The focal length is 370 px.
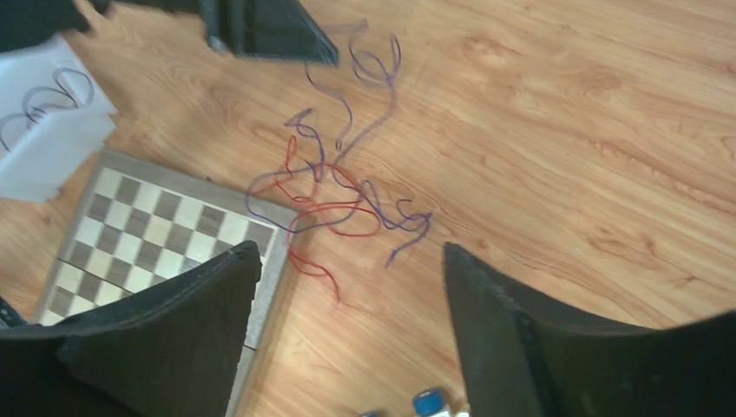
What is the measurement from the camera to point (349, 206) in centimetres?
39.5

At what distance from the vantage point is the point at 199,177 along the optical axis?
446 mm

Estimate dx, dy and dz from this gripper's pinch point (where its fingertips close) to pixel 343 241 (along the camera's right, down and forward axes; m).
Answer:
(-0.016, 0.018, 0.241)

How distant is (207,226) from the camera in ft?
1.32

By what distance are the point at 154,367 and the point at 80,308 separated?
18.09 inches

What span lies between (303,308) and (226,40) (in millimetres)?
260

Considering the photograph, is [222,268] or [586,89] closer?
[222,268]

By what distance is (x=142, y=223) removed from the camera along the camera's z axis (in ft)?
1.39

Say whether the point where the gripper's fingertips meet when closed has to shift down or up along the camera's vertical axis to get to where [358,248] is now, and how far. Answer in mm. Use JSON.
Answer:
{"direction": "down", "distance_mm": 26}

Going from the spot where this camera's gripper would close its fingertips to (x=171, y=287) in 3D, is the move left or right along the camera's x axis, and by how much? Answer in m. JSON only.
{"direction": "left", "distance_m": 0.044}

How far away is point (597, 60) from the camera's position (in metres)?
0.36

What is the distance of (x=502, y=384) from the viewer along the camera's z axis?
0.09 meters

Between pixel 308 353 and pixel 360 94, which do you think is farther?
pixel 360 94

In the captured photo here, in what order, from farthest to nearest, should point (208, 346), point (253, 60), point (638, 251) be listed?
point (253, 60) > point (638, 251) > point (208, 346)

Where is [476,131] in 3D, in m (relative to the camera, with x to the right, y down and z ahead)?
(0.113, -0.076, 0.377)

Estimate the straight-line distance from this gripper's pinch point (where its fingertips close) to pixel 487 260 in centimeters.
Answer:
24.1

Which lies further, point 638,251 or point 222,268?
point 638,251

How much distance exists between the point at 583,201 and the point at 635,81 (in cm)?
12.6

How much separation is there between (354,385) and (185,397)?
30.7 centimetres

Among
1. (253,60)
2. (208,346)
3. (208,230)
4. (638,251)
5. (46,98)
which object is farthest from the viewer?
(46,98)

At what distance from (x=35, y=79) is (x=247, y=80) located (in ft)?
0.92

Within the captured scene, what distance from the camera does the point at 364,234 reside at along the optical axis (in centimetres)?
38.6

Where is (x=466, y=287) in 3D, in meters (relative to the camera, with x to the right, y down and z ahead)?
(0.031, 0.025, 0.113)

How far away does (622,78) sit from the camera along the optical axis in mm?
352

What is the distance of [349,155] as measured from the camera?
405 mm

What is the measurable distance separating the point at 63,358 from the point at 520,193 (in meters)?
0.36

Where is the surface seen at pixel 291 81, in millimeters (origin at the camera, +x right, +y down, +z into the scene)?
(-86, -147, 438)
